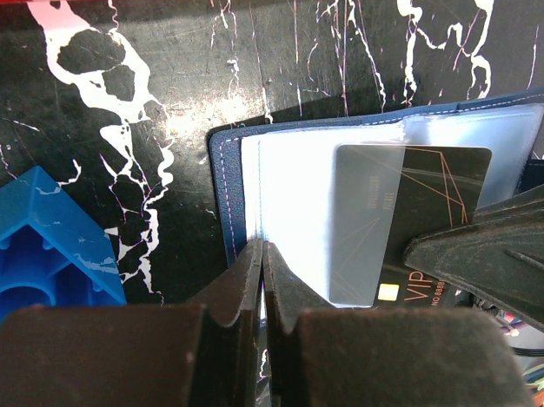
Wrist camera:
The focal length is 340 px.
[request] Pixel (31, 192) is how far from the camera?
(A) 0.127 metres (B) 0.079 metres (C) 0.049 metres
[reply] B
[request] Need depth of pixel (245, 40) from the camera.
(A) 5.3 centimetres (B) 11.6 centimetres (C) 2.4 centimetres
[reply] B
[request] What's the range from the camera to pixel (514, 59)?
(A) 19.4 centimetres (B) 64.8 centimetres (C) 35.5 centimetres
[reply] A
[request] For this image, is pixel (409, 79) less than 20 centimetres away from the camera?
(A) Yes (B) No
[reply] A
